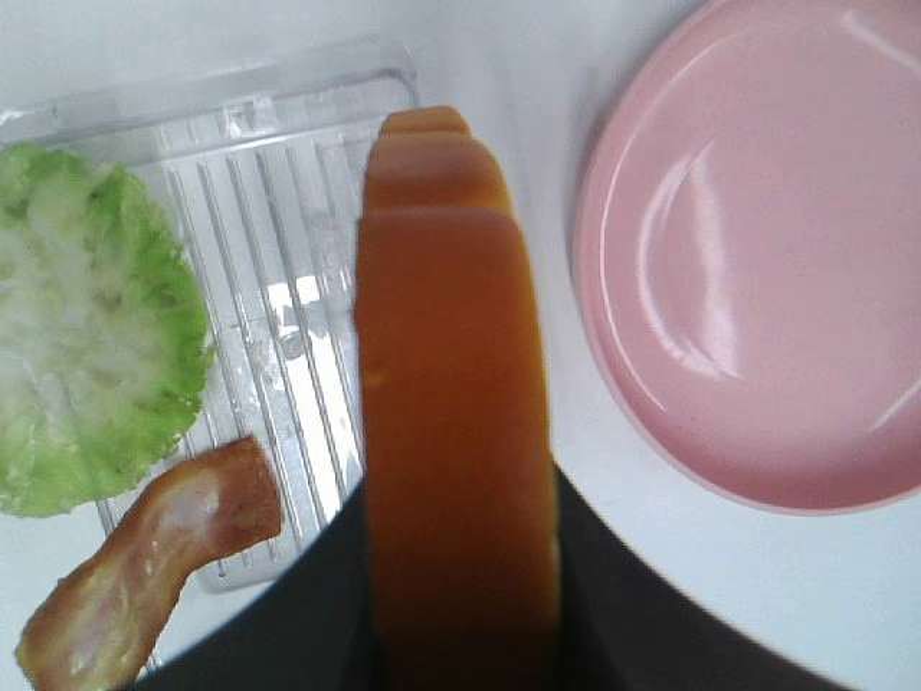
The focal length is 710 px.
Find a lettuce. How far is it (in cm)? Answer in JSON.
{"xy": [104, 317], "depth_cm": 23.6}
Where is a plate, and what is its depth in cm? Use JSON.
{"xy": [746, 251], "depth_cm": 29.4}
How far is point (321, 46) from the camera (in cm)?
26.9
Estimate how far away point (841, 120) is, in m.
0.290
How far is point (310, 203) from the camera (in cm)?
27.7
